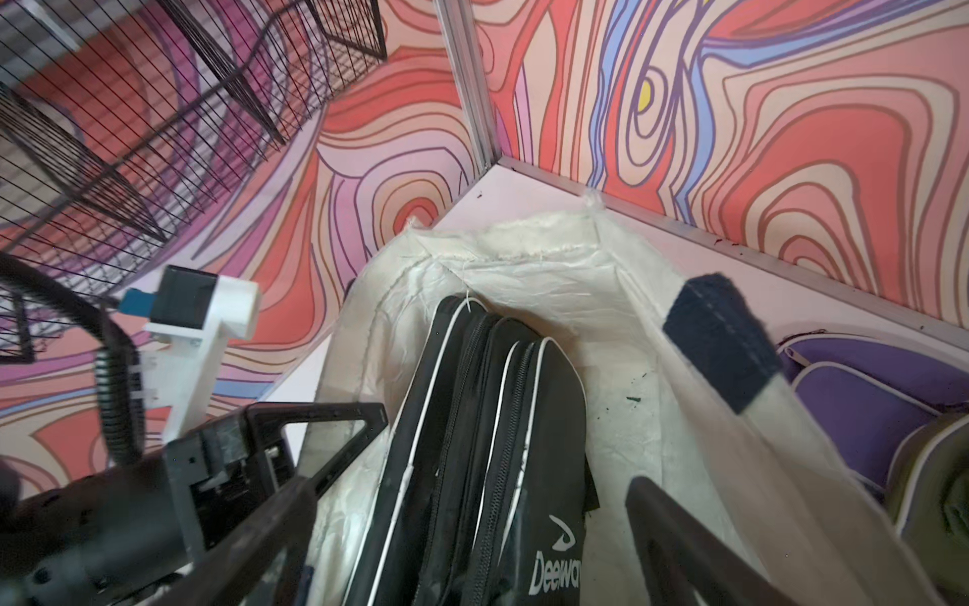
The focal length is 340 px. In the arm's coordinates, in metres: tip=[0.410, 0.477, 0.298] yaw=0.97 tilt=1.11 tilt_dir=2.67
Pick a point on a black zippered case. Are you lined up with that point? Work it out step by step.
Black zippered case: at (476, 533)
Where the gripper would land if it went straight down: (525, 534)
Gap right in the picture ≈ -0.029 m
Gap up in the picture ≈ 0.001 m
Picture right, in the arm's axes = (cos(yaw), sin(yaw)) = (cos(0.97), sin(0.97)) = (0.565, 0.825)
Picture up, in the arm's axes = (-sin(yaw), cos(yaw)) = (-0.825, 0.565)
Move = gap right · picture right + gap up · picture up = -0.029 · (0.565, 0.825) + 0.001 · (-0.825, 0.565) = (-0.017, -0.023) m
New position = tip + move = (0.410, 0.477) + (-0.017, -0.023) = (0.393, 0.454) m
Distance to move = √((-0.017)² + (-0.023)²) = 0.029 m
Lined up (within 0.02 m)? 0.029 ≥ 0.02, so no
